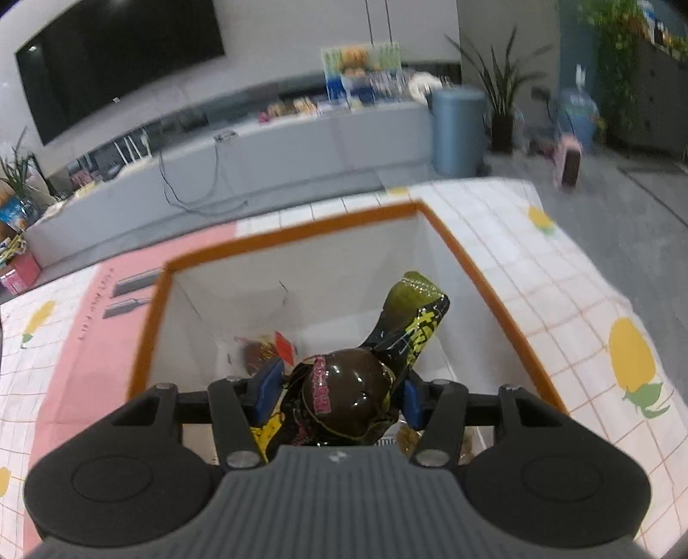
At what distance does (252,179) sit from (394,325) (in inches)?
56.16

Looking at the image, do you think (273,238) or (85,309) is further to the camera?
(85,309)

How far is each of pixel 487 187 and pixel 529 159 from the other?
1.306 meters

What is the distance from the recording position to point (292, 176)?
141.0 centimetres

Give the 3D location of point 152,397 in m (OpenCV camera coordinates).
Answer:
(-0.056, 0.032, 0.080)

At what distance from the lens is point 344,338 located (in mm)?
285

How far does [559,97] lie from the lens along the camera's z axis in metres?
1.381

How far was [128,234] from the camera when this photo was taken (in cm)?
143.8

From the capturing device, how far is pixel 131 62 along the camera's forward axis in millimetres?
981

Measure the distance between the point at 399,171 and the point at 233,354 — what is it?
52.08 inches

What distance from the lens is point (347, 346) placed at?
0.916 ft

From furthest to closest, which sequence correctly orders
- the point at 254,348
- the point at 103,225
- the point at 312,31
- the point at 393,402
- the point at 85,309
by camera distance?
the point at 103,225 > the point at 312,31 > the point at 85,309 > the point at 254,348 > the point at 393,402

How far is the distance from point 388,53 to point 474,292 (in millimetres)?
1580

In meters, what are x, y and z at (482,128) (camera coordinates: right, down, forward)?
(0.600, -0.681, 1.147)

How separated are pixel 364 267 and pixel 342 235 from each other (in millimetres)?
38

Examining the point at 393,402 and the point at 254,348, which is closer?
the point at 393,402

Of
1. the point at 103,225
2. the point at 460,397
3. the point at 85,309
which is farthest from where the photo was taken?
the point at 103,225

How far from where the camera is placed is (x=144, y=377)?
16.3 cm

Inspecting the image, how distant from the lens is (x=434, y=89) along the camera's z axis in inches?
44.85

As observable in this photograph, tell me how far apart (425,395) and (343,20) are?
1.658 meters

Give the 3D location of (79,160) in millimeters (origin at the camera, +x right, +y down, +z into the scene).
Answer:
(-1550, -768, 1326)

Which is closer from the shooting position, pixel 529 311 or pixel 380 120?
pixel 529 311

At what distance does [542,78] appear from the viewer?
4.407ft
